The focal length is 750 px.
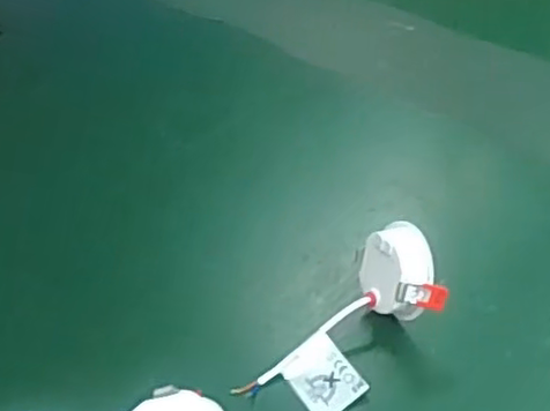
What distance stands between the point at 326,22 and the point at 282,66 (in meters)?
0.114

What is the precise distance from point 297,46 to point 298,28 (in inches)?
1.81

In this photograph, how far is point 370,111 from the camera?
0.842m

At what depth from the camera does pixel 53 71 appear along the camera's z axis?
3.024ft

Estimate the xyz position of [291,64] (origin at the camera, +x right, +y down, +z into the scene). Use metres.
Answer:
(0.020, -0.171, 0.896)

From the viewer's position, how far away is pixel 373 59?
0.894 metres

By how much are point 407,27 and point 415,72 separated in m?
0.110

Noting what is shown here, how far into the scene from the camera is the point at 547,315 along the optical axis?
0.568 m

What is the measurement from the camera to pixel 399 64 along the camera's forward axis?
883 millimetres

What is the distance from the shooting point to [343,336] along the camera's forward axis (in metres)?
0.572

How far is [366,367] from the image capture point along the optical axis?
21.73 inches

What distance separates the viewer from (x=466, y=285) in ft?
2.004

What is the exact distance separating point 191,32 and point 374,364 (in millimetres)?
544

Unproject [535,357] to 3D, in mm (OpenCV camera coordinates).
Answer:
(190, 112, 539)

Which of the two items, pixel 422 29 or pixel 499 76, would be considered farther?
pixel 422 29

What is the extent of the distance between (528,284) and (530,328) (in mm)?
50

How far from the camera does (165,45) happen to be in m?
0.933

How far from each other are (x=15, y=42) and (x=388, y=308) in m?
0.651

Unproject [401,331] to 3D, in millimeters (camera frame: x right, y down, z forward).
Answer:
(97, 96, 573)
